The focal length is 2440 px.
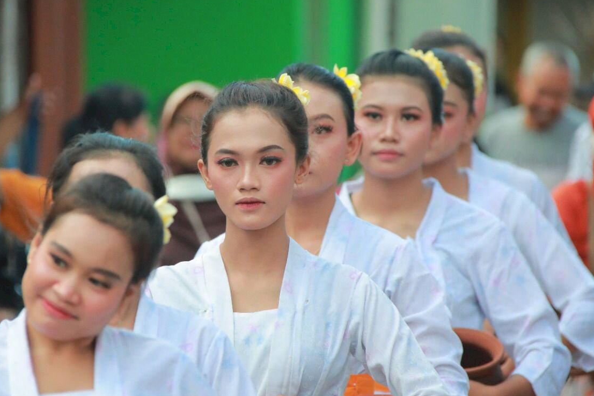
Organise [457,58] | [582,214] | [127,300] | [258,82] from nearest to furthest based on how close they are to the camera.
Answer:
[127,300]
[258,82]
[457,58]
[582,214]

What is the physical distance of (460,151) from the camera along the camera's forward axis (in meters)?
9.84

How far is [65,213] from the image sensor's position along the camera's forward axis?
4864mm

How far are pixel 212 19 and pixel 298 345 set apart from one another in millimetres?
14185

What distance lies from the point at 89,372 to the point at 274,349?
3.80ft

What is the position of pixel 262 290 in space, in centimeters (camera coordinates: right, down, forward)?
(-9, 23, 622)

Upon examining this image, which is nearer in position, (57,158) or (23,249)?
(57,158)

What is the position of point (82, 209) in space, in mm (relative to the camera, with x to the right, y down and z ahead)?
(-424, 23, 4833)

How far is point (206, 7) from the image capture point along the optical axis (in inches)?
791

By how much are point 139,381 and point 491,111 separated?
21027mm

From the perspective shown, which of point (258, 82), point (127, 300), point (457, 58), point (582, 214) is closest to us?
point (127, 300)

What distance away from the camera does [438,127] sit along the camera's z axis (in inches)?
324

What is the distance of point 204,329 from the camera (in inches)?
215

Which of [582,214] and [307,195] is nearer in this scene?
[307,195]

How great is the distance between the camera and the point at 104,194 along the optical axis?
486 centimetres

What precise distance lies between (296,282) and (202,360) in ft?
2.78

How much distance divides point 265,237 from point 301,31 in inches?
553

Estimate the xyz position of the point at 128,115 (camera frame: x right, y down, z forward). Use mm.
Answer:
(-826, -406, 11962)

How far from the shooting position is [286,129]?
619 centimetres

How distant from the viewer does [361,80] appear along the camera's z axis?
8.27m

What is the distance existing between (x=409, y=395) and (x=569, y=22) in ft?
99.8

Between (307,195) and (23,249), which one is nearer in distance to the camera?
(307,195)

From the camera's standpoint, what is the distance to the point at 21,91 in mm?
16077
